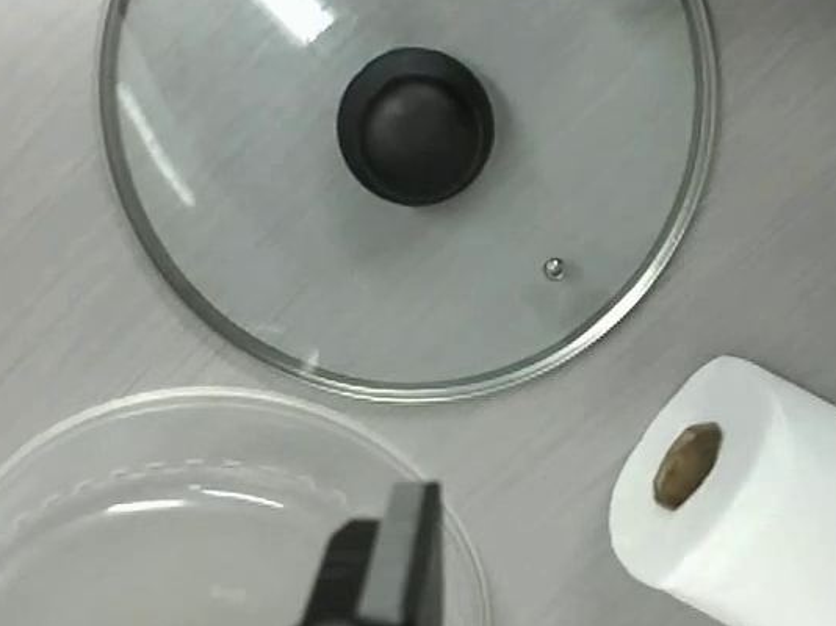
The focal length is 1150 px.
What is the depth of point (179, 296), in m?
0.49
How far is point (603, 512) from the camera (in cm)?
55.9
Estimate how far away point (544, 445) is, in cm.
54.0
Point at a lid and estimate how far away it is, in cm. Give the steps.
Position in the image: (412, 39)
Opposite edges: (102, 115), (714, 115)
Apparent size = 714 - 102 = 612 px
True size ≈ 25.0 cm
Depth = focal length · true size / apparent size = 1150 · 25.0 / 612 = 47.0 cm
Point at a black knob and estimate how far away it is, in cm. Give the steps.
Position in the image: (412, 102)
Opposite edges: (414, 49), (414, 205)
Apparent size = 205 - 49 = 156 px
True size ≈ 5.8 cm
Depth = focal length · true size / apparent size = 1150 · 5.8 / 156 = 42.8 cm
